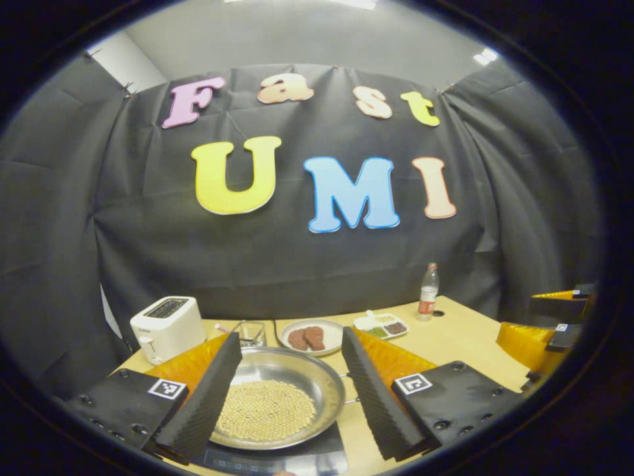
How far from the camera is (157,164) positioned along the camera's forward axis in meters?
0.628

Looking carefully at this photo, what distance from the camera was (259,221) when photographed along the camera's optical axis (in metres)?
0.714

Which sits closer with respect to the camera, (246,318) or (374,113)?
(246,318)

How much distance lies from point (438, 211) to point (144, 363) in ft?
4.087

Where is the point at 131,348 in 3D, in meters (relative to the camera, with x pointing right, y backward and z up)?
(-0.895, -0.603, -0.640)

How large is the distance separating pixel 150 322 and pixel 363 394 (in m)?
0.499

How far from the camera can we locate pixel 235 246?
0.702m

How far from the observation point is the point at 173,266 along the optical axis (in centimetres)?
65.5

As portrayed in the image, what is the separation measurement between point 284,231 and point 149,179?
23.93 inches

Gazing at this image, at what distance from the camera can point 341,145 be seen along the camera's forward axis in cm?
77.5

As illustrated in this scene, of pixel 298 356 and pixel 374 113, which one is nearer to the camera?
pixel 298 356

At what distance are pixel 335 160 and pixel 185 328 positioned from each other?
2.686 ft

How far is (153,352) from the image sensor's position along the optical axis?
325 millimetres

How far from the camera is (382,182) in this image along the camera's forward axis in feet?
2.614

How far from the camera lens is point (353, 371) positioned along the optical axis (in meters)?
0.105

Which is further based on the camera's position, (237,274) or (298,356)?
(237,274)

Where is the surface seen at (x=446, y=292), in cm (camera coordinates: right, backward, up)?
(61.2, -81.7, -27.5)

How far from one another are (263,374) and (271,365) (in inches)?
1.19

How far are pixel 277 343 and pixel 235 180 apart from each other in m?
0.653

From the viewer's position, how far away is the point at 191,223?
662 millimetres

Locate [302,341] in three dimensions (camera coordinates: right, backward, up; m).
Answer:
(-0.034, -0.558, -0.348)
